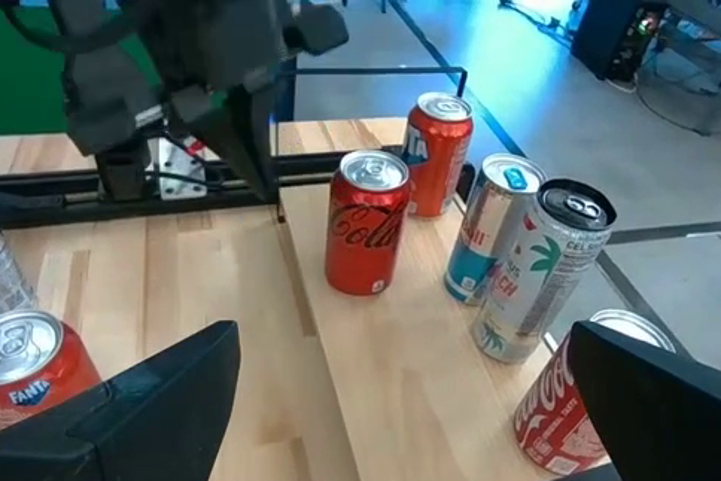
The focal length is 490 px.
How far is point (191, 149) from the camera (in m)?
0.59
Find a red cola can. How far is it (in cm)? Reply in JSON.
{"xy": [557, 438], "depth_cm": 31.9}
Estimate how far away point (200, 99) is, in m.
0.29
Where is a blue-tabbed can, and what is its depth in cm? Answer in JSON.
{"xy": [511, 177], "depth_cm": 37.5}
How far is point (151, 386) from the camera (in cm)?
7.3
